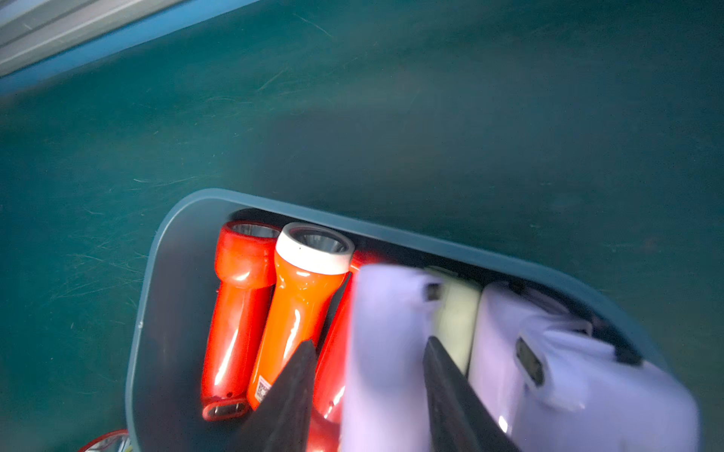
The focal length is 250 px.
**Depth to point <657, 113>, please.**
5.1 inches

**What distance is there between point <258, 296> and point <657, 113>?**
9.5 inches

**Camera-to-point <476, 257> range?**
3.8 inches

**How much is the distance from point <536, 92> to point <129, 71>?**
14.9 inches

